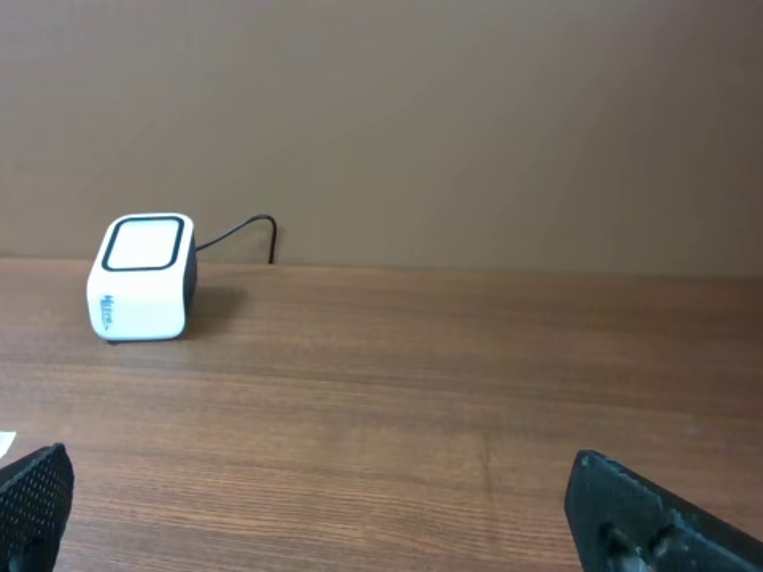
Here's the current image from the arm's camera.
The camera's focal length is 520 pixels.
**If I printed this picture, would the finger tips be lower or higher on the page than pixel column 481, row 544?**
Higher

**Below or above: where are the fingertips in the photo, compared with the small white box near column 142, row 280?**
Below

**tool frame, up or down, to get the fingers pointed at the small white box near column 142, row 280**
Down

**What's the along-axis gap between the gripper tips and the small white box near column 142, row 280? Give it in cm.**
35.7 centimetres

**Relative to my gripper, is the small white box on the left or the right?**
Left

